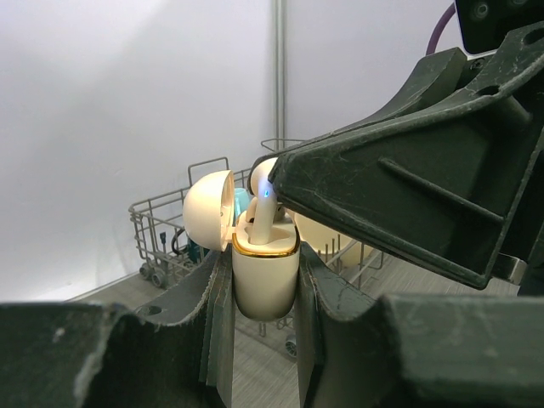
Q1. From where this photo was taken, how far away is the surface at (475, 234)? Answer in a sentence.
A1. From where the picture was taken, the surface at (475, 234) is about 11.8 centimetres away.

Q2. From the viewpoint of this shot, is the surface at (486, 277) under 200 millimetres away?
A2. Yes

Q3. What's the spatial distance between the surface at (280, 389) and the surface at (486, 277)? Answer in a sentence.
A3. The 3D distance between the surface at (280, 389) and the surface at (486, 277) comes to 39.9 centimetres.

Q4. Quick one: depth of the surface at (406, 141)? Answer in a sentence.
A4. The distance from the camera to the surface at (406, 141) is 11.0 centimetres.

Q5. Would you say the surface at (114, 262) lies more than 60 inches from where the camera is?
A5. No

